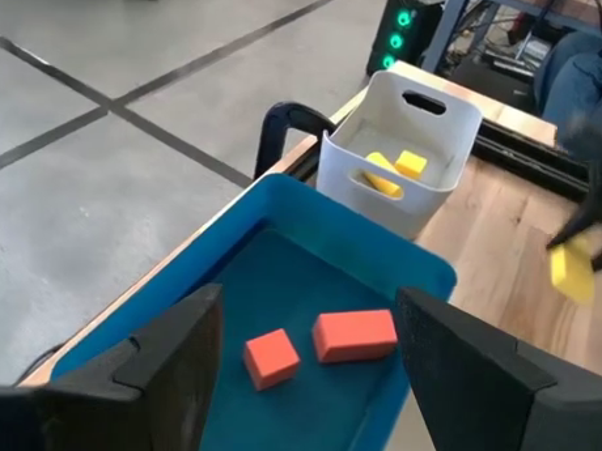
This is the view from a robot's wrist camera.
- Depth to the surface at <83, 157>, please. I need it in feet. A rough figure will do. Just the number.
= 5
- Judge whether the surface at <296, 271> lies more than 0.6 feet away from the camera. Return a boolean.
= True
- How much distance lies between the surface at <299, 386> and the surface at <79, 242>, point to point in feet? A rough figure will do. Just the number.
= 4
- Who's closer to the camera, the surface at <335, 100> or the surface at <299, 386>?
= surface at <299, 386>
